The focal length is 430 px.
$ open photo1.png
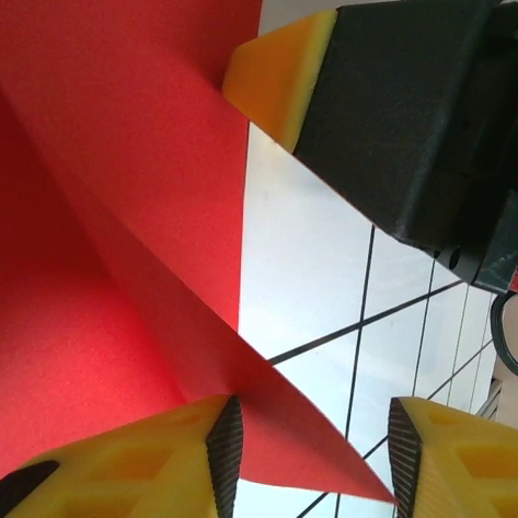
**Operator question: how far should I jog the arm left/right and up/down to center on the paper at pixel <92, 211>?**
left 5.7 cm / up 3.3 cm

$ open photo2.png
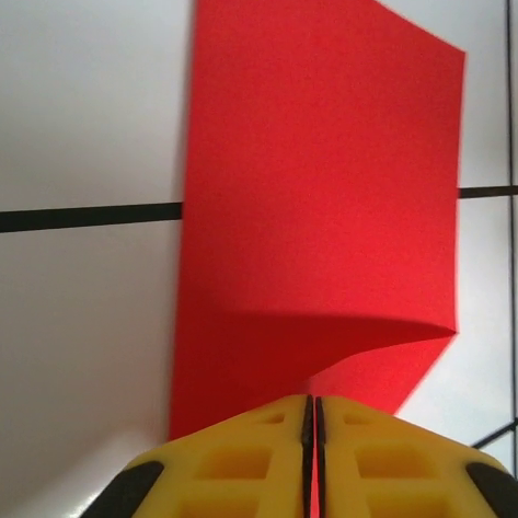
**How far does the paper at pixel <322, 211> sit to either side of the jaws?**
right 0.2 cm

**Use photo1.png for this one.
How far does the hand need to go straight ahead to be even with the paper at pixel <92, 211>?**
~3.6 cm

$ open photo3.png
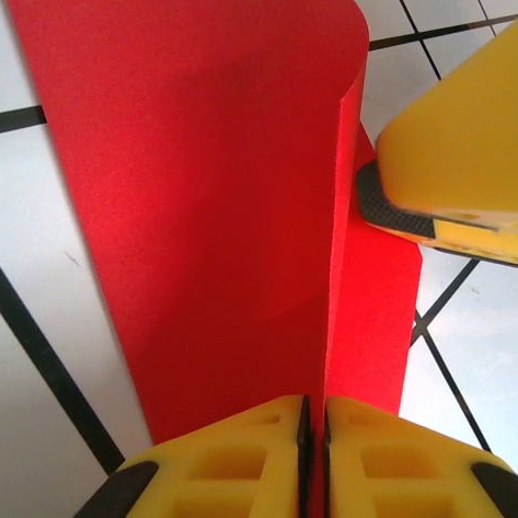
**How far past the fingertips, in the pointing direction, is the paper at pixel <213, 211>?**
~3.2 cm

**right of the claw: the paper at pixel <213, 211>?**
nope

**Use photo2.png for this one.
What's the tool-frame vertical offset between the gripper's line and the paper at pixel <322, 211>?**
up 2.9 cm

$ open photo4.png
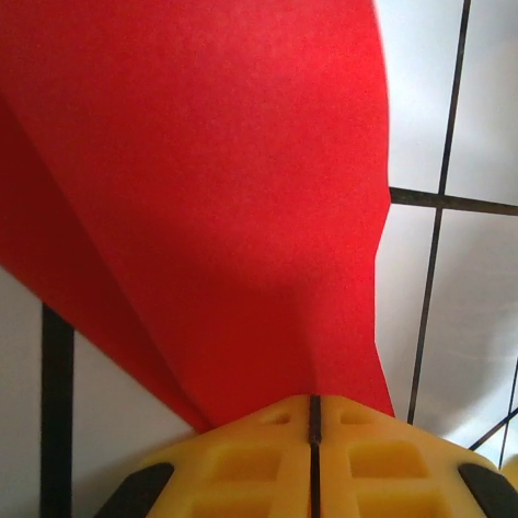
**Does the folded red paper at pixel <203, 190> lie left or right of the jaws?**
left

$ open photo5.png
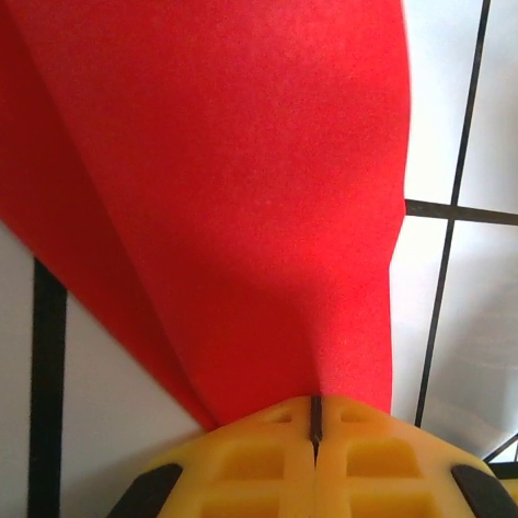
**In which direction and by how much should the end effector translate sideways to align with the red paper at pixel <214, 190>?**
left 1.6 cm

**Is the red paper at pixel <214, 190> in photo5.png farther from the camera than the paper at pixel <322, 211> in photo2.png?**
nope

